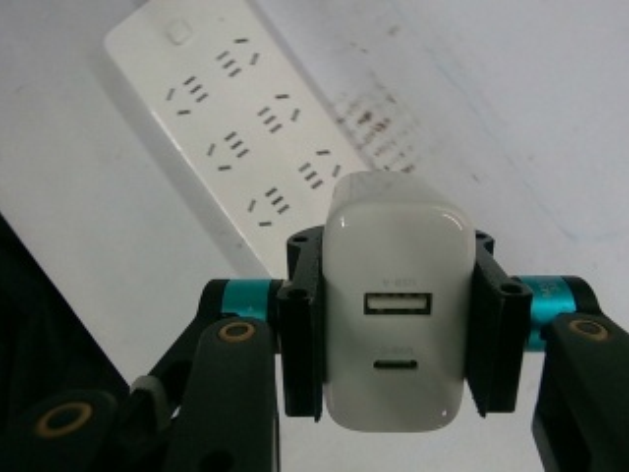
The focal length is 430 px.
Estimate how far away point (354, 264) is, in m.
0.085
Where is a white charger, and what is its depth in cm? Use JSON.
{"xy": [398, 317], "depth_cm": 8.8}
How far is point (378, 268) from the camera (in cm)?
8.5
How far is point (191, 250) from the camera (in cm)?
28.9
